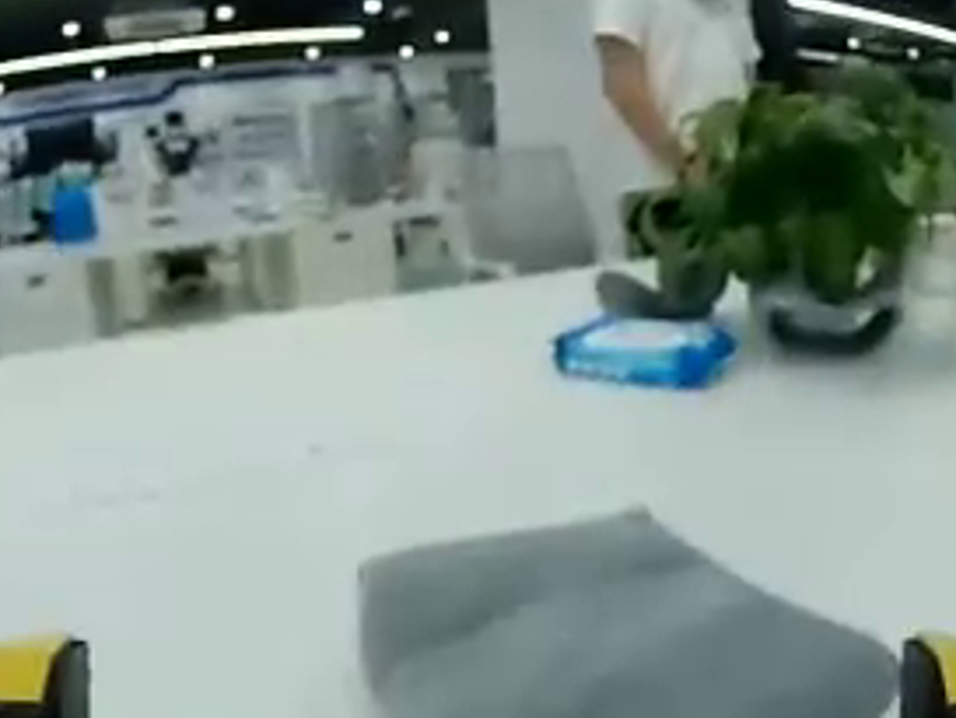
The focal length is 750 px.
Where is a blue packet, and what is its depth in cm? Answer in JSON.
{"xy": [621, 351], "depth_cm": 72.0}
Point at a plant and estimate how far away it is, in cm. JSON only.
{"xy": [810, 187], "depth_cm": 68.6}
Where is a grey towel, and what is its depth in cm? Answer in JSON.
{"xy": [600, 695], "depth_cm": 24.6}
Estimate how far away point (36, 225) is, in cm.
463.5
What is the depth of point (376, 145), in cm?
359.9
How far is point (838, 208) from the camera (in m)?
0.665
